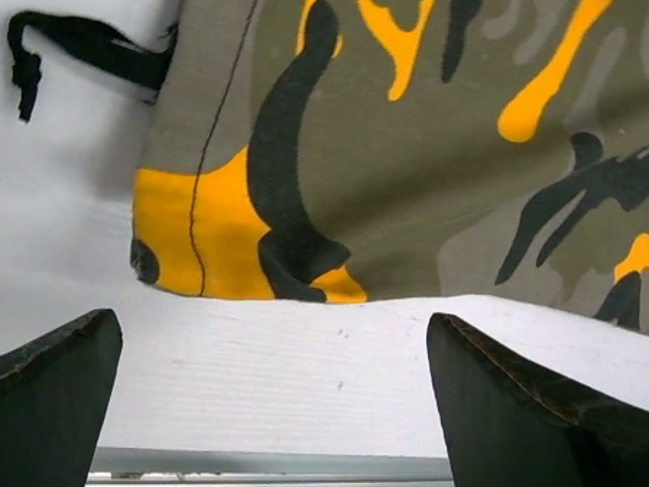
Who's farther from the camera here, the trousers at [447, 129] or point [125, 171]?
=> the trousers at [447, 129]
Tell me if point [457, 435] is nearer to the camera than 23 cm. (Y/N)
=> Y
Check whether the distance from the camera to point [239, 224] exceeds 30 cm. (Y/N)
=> N
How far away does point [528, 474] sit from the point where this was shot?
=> roughly 8.7 cm
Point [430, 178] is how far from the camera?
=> roughly 23.9 cm
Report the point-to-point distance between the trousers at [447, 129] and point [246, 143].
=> roughly 8.7 cm
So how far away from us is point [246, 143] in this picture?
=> roughly 19.4 cm
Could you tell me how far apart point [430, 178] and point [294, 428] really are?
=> roughly 14.3 cm
